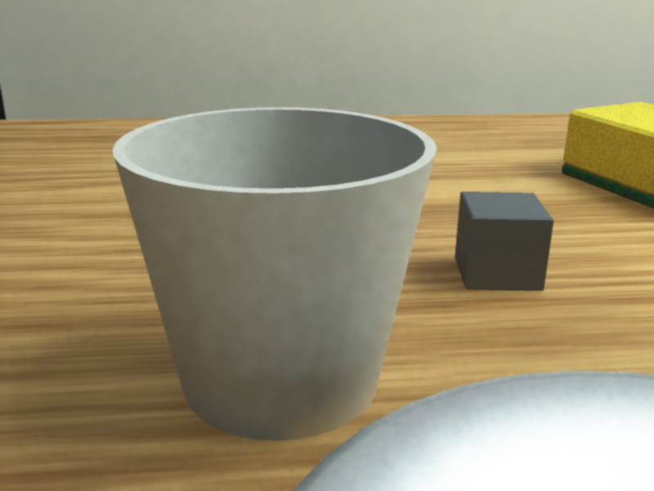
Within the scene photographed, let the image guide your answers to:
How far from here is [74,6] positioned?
614mm

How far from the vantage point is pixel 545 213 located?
0.28 meters

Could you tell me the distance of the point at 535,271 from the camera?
28.5 cm

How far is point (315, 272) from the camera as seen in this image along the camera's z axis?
17.2 centimetres

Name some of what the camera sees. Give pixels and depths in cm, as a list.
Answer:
- cup (276, 260): 16.8 cm

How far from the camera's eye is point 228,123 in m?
0.23

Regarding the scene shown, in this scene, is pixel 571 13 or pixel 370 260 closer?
pixel 370 260

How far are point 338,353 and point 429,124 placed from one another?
0.39m

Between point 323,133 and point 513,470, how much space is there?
4.72 inches

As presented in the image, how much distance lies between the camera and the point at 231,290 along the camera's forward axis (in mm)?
175

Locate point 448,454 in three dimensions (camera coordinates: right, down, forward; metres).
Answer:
(0.030, 0.051, 0.174)

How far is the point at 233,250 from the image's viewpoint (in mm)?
168

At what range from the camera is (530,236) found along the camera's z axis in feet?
0.92

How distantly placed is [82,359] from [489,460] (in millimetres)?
137

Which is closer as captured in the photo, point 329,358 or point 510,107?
point 329,358

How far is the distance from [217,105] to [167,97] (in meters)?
0.04

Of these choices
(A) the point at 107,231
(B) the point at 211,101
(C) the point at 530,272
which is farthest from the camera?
(B) the point at 211,101

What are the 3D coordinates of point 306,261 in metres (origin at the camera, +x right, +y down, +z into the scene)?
(-0.005, 0.004, 0.170)
